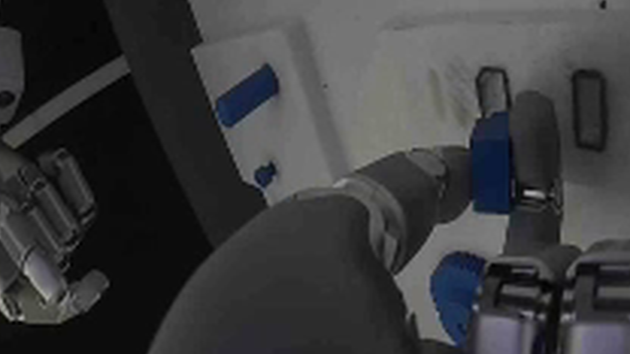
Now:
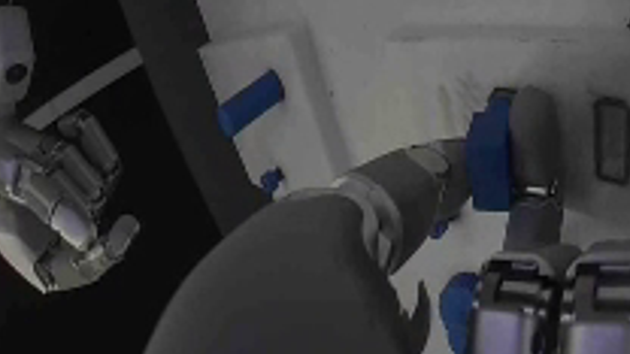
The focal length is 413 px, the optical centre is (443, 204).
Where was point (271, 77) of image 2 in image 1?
[266, 71]
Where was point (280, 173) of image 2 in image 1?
[273, 168]
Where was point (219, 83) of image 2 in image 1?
[212, 80]
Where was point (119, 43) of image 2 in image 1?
[107, 52]
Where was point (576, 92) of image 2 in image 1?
[556, 68]
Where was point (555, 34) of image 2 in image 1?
[535, 16]
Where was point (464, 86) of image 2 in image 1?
[453, 69]
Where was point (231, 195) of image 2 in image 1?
[221, 197]
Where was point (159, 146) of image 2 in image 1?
[144, 156]
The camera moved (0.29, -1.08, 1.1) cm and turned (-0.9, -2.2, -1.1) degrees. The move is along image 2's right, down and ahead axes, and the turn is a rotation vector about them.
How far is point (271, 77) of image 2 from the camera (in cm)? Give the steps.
Same point in image 1: (266, 71)
Lens distortion: too large to triangulate
Depth ~ 21.3 cm
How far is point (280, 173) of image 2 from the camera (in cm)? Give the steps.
Same point in image 1: (273, 168)
Lens distortion: too large to triangulate
Depth ~ 27.5 cm
